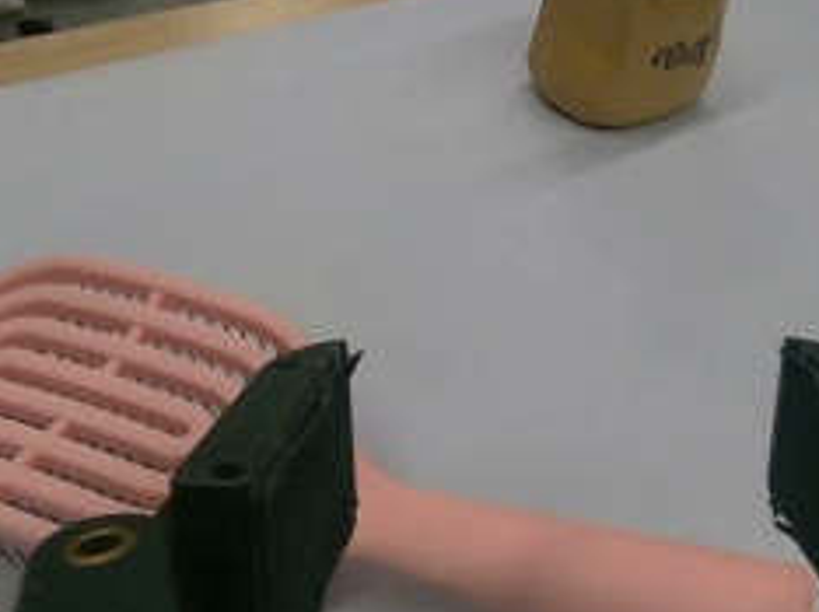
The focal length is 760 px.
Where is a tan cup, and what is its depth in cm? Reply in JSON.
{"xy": [628, 33], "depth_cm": 30.5}
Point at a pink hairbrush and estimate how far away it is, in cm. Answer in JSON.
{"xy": [19, 428], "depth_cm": 16.2}
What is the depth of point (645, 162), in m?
0.32
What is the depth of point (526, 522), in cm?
16.1
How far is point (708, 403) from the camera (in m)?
0.22
